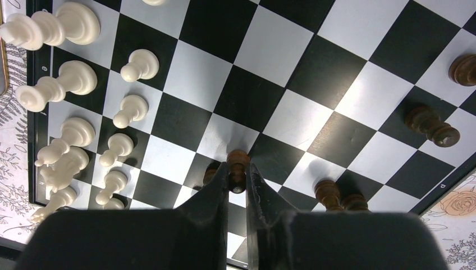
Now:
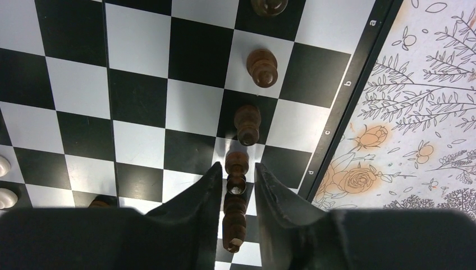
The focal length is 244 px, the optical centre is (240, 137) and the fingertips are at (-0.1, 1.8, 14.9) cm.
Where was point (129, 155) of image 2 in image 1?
[280, 129]
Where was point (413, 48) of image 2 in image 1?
out of view
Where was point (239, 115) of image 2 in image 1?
[423, 115]
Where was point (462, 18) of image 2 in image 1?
out of view
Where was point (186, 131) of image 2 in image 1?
[352, 118]
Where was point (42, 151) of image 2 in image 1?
[192, 103]
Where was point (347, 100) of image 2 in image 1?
out of view
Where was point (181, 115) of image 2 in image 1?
[358, 101]
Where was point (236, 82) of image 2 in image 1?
[429, 81]
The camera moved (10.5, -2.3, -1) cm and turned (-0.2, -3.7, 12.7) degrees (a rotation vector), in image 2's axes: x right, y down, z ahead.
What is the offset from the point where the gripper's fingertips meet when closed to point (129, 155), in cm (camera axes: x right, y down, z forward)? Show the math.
In image 1: (280, 129)
Lens distortion: small
Without the rotation = (280, 129) rotated by (0.2, 3.7, -12.7) degrees = (293, 118)
Parallax in x = 293 - 129 = 164 px
Pixels from centre = 293 - 240 = 53 px
Depth = (focal length * move right - pixels from centre * move ahead) / parallax = (244 * 10.5 - 53 * (-1)) / 164 = (2562 - (-53)) / 164 = 2615 / 164 = 15.9 cm
Right of the camera = (x - centre x) * depth / focal length = (129 - 240) * 15.9 / 244 = -7.2 cm
Down from the camera = (y - centre y) * depth / focal length = (155 - 137) * 15.9 / 244 = 1.2 cm
From the fingertips = (right, down, depth) - fingertips = (-7.2, 1.2, 15.9) - (-0.1, 1.8, 14.9) = (-7.1, -0.6, 1.0) cm
Would closing now pinch that exact spot? no
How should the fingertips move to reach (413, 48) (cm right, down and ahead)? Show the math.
In image 1: out of view, so can't triangulate
Estimated depth ~ 14.1 cm
Right of the camera ~ 10.2 cm
Down from the camera ~ -5.3 cm
From the fingertips = (right, down, depth) - fingertips = (10.2, -5.3, 14.1) - (-0.1, 1.8, 14.9) = (10.3, -7.1, -0.8) cm
Would closing now pinch that exact spot? no
